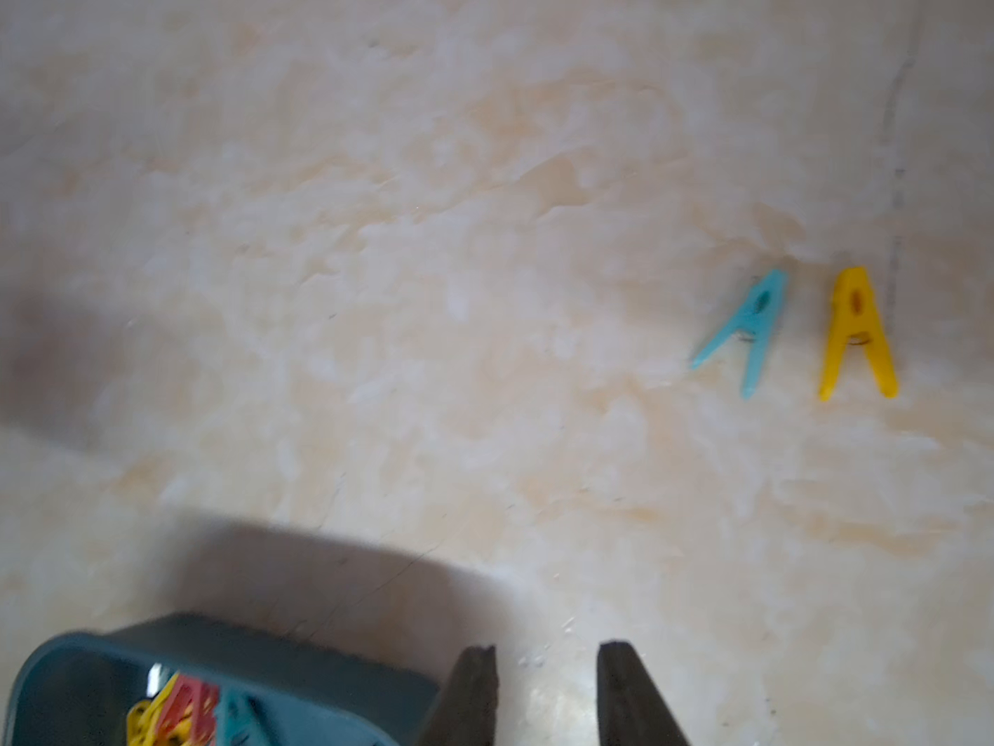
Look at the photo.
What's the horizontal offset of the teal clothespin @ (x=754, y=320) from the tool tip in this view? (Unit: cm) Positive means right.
+9.7
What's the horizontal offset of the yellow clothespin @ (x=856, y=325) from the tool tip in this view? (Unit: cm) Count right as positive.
+13.8
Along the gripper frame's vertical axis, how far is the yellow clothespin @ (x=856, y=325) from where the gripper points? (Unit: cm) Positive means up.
+2.8
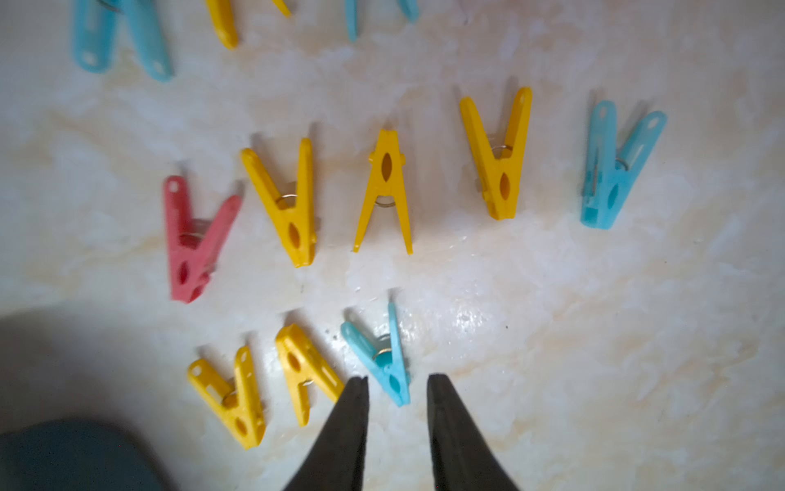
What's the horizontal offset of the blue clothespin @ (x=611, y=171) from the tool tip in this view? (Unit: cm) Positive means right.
+10.4
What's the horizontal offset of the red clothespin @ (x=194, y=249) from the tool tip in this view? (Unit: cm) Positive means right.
-9.6
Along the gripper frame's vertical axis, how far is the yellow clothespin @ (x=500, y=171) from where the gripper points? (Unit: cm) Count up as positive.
+5.8
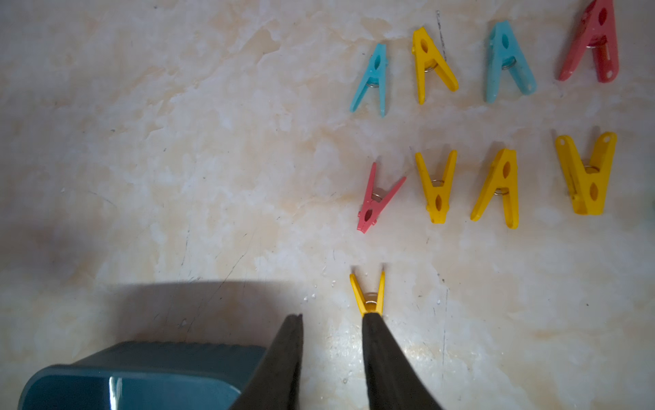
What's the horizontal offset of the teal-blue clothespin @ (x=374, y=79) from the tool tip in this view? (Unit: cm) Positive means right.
+3.8
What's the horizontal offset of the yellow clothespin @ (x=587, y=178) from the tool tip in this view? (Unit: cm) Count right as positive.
+18.3
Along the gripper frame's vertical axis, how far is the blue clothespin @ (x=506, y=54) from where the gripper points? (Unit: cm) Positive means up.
+10.4
